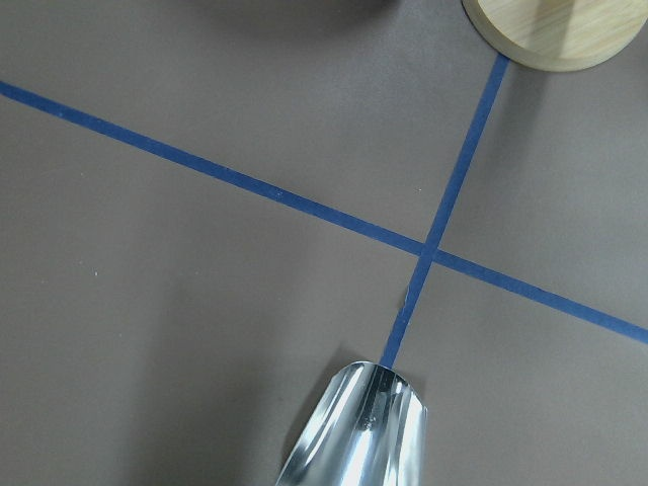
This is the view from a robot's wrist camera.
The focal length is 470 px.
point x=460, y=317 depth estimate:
0.341 m
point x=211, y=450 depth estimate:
0.334 m
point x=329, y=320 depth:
0.339 m
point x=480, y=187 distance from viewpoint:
0.344 m
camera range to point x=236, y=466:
0.334 m
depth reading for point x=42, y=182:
0.338 m
